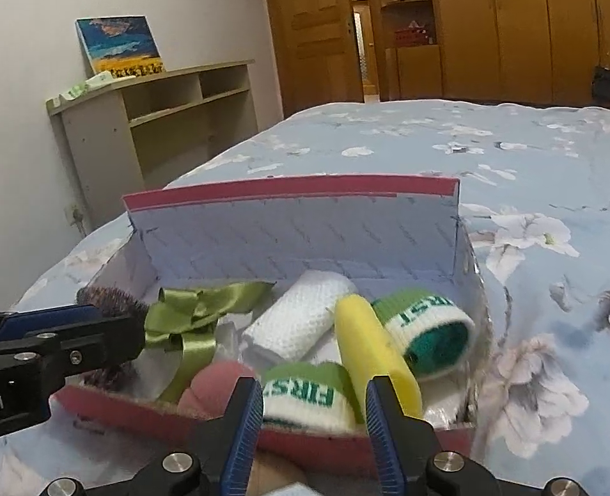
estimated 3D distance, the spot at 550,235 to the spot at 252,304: 28.2 cm
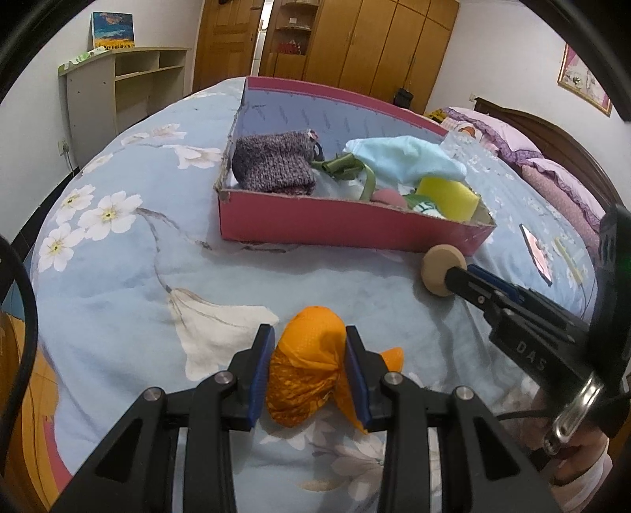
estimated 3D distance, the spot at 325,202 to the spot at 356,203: 2.2 cm
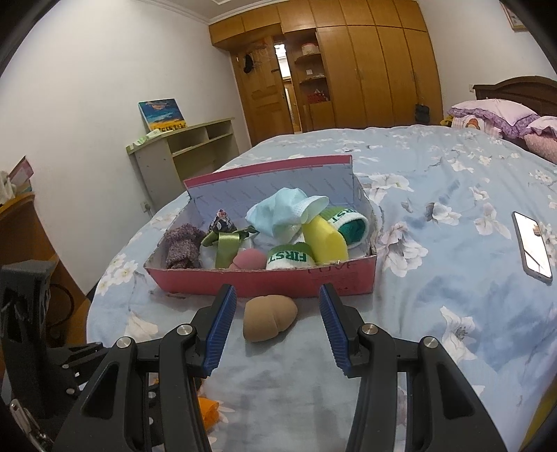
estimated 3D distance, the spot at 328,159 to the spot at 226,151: 220.7 cm
